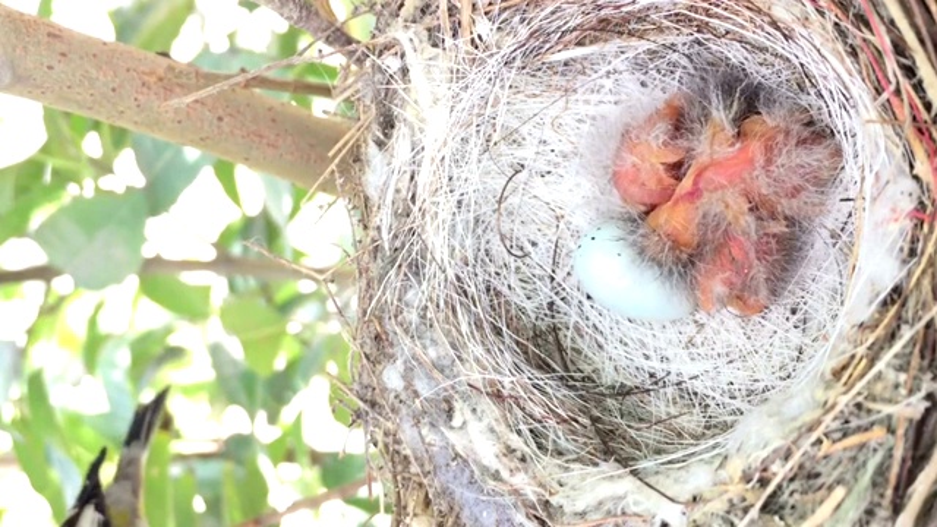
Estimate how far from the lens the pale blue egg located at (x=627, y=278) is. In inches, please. 9.5 in.
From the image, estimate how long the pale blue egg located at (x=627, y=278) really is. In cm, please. 1.8 cm.
